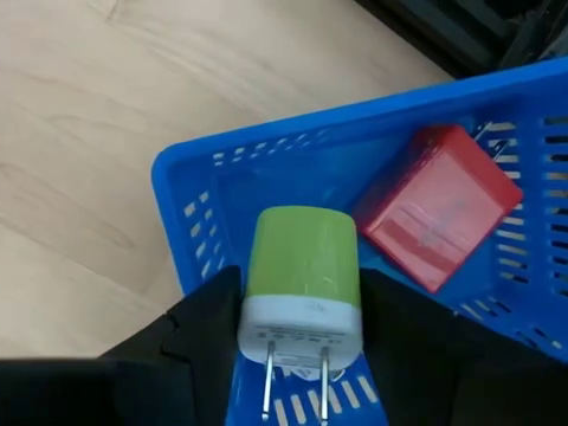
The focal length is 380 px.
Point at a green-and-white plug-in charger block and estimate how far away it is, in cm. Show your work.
Location: (301, 283)
Edges: (243, 308), (361, 320)
Apparent span = sqrt((361 - 243)^2 + (320 - 308)^2) = 119 px
Real span: about 2.6 cm
Depth = focal length * real span / apparent span = 380 * 2.6 / 119 = 8.3 cm
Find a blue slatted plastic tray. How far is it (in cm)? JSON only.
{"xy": [542, 225], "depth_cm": 15.6}
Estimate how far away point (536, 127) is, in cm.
14.7
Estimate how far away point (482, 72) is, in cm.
15.3
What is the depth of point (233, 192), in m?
0.16
